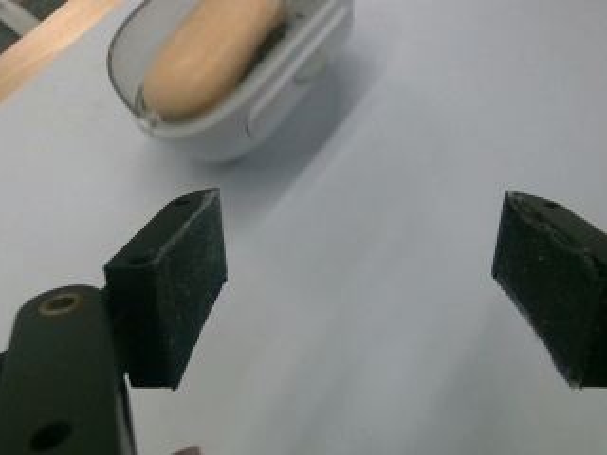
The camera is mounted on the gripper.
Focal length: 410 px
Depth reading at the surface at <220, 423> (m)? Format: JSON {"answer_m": 0.188}
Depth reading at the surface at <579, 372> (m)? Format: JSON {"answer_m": 0.075}
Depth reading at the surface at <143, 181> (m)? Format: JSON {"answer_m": 0.238}
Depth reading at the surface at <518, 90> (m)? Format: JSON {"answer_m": 0.225}
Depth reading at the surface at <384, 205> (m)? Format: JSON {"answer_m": 0.213}
